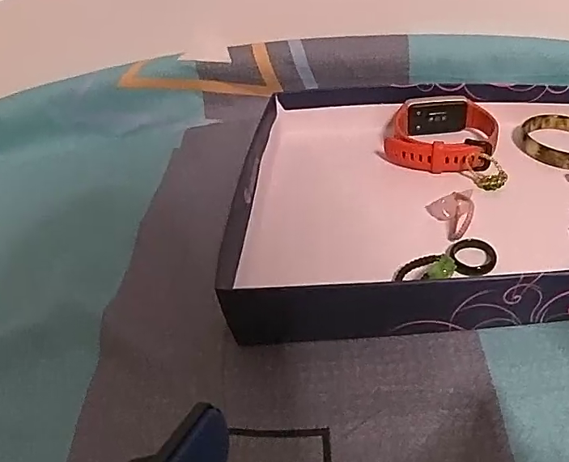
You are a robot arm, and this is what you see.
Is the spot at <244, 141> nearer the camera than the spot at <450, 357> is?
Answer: no
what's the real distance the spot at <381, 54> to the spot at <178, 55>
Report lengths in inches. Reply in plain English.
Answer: Close to 7 inches.
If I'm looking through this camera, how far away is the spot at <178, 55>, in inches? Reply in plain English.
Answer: The camera is 16 inches from the spot at <178, 55>.
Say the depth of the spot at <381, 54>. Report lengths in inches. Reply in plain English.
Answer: Close to 14 inches.
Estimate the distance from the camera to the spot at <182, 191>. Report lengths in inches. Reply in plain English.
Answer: Somewhere near 12 inches.
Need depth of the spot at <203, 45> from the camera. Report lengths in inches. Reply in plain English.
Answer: Roughly 16 inches from the viewpoint.
